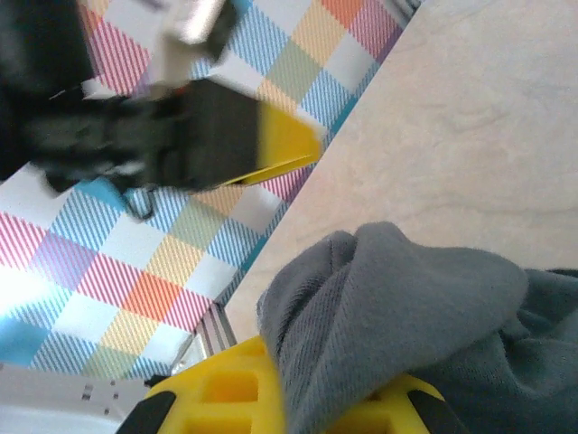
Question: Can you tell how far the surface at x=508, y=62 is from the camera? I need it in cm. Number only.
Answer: 42.2

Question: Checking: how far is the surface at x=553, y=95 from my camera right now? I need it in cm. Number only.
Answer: 35.6

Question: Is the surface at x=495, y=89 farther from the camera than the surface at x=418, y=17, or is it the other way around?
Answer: surface at x=418, y=17

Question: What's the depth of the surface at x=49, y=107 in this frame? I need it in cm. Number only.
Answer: 22.5

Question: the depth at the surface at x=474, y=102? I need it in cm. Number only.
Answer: 43.5

